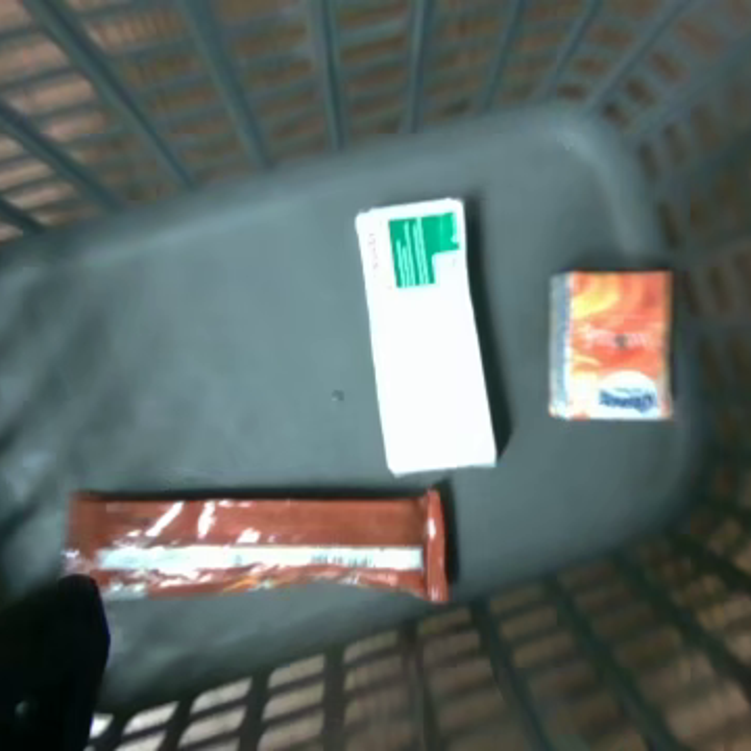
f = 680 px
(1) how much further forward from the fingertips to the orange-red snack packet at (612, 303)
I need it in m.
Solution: about 0.235 metres
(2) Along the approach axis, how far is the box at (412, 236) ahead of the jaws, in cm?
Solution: about 24.5 centimetres
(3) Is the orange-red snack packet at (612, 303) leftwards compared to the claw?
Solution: no
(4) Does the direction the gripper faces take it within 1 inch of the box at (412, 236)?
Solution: yes
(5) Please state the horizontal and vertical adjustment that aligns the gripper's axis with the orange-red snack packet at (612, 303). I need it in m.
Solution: right by 0.088 metres and down by 0.039 metres
